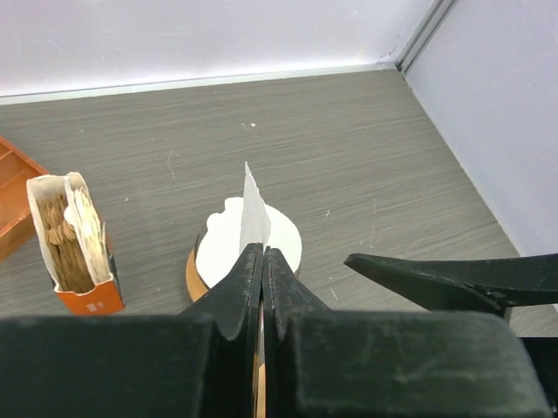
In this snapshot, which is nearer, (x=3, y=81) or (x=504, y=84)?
(x=3, y=81)

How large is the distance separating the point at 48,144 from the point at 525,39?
2.658ft

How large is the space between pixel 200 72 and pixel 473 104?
1.797 ft

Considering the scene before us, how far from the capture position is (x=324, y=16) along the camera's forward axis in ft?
2.341

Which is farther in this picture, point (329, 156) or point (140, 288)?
point (329, 156)

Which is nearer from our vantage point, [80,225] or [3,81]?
[80,225]

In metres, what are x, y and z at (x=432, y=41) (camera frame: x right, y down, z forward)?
(0.335, -0.365, 0.829)

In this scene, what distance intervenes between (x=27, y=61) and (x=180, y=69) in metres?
0.243

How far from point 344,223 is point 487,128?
1.237 ft

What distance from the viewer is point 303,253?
58.3 cm

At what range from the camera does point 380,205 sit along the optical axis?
66.9 centimetres

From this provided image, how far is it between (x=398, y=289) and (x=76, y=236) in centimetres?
30.6

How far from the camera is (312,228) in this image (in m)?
0.610

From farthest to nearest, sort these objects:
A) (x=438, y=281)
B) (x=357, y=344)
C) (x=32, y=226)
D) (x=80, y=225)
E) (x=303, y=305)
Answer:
(x=32, y=226)
(x=80, y=225)
(x=438, y=281)
(x=303, y=305)
(x=357, y=344)

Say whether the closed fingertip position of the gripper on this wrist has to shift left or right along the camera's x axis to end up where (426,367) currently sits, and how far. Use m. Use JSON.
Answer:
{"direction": "right", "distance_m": 0.020}

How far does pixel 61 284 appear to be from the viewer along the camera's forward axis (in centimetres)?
39.9

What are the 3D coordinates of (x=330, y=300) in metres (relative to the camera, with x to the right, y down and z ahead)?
(0.075, 0.134, 0.557)

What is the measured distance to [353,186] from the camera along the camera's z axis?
67.4cm

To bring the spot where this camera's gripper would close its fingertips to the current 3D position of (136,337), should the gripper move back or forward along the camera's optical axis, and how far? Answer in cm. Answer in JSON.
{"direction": "back", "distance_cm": 11.6}

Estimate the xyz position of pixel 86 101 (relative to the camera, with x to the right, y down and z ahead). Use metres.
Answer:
(-0.323, -0.181, 0.620)

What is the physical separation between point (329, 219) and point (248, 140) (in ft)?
0.647

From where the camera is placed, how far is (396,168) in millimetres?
723

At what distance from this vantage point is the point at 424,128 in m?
0.801

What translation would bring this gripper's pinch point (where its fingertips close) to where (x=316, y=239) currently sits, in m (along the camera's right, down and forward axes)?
(0.068, 0.029, 0.453)

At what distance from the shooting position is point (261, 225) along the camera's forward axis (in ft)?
0.518

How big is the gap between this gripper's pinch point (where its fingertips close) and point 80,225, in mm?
295

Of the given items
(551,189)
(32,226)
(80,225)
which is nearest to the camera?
(80,225)
